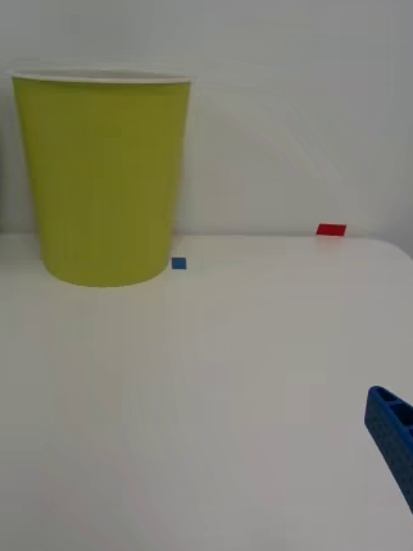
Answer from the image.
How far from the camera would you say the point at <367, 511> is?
32.3 centimeters, roughly.
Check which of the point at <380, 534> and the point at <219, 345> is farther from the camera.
The point at <219, 345> lies farther out.
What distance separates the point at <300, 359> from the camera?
Roughly 47.3 centimeters from the viewpoint.
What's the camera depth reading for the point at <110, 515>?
It's 30.5 centimeters away.
